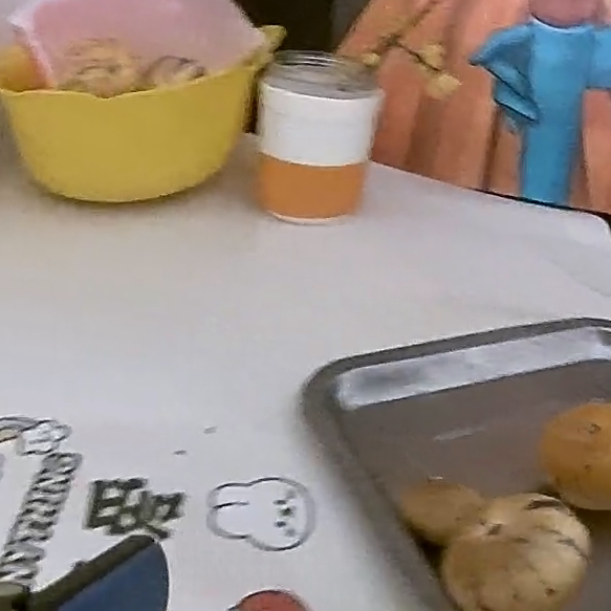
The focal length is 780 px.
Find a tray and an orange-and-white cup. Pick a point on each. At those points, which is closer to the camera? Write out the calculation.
Tray: pixel (463, 411), depth: about 37.2 cm
Orange-and-white cup: pixel (318, 103), depth: about 48.3 cm
Compare the depths: 37.2 < 48.3
Answer: tray
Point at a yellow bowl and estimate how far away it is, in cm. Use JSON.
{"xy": [137, 146], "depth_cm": 45.6}
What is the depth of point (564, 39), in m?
0.815
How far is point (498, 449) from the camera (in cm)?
35.1
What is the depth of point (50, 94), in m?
0.411
